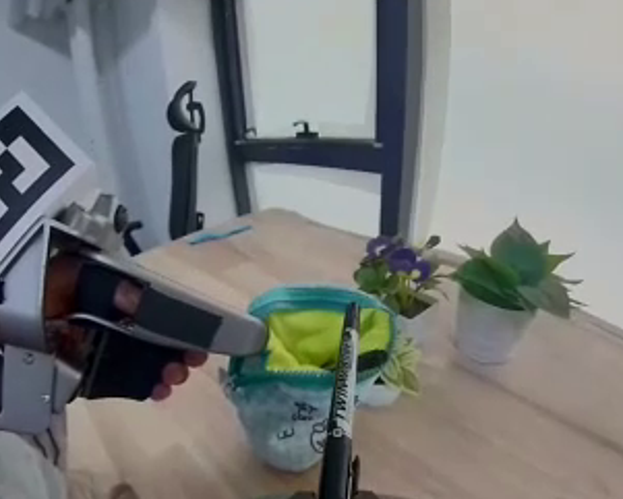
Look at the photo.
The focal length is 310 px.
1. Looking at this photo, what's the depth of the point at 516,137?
787 mm.
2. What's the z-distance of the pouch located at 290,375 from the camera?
171 mm.
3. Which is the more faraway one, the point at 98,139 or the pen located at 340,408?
The point at 98,139.
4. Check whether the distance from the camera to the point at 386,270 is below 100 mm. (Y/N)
N.
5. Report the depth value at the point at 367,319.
208 mm.
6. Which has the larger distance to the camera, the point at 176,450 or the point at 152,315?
The point at 176,450.
